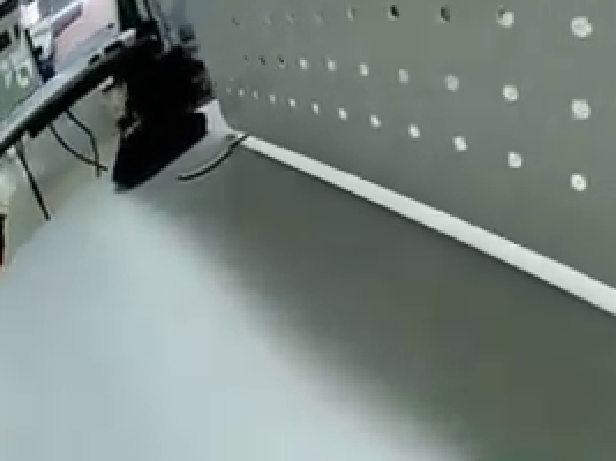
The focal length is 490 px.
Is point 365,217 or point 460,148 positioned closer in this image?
point 460,148

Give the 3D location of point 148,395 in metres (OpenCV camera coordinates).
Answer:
(-0.077, 0.067, 0.207)

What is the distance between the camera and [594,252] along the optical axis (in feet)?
0.47

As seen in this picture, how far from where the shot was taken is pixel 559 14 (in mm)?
112

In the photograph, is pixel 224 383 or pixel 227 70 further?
pixel 227 70

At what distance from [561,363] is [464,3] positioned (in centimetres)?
12.4

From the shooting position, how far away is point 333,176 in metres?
0.29

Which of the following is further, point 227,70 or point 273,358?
point 227,70

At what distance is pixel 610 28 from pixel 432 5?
6.5cm

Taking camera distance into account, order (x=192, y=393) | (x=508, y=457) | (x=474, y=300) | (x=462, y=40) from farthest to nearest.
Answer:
(x=192, y=393) > (x=474, y=300) > (x=462, y=40) > (x=508, y=457)

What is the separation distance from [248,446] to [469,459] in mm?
81

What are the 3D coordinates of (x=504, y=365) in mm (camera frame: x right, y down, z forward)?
(65, 45, 148)

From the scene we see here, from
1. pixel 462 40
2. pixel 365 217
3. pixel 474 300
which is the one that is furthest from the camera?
pixel 365 217

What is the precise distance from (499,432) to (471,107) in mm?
110

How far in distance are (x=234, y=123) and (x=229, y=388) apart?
24.8cm

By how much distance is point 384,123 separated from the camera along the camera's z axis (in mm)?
212

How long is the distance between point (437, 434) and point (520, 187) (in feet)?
0.30

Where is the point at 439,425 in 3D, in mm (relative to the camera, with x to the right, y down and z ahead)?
(40, 61, 141)

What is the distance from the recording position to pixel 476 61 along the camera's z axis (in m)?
0.15

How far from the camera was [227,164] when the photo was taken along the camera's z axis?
1.225 ft

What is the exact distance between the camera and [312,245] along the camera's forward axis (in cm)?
24.4

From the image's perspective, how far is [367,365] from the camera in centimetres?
17.1

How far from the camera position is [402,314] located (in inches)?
7.26
